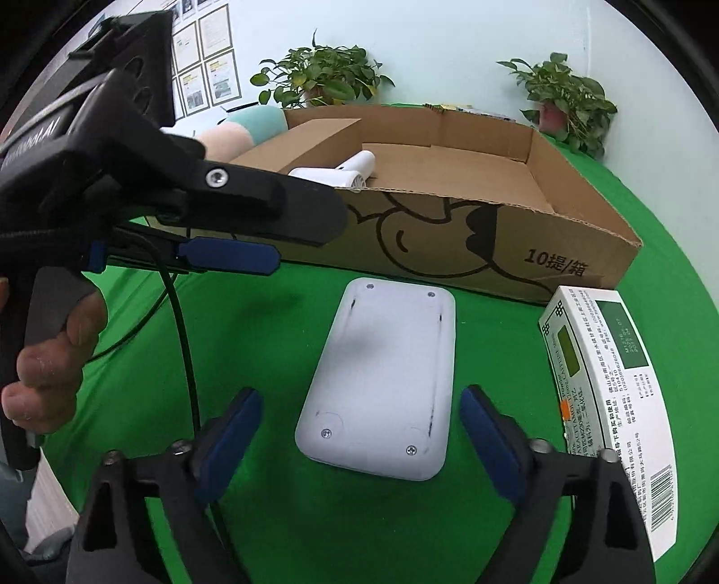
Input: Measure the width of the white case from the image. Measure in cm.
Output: 6.8 centimetres
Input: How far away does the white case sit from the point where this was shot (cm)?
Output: 12.1 centimetres
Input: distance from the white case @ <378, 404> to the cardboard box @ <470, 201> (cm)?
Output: 11.7 centimetres
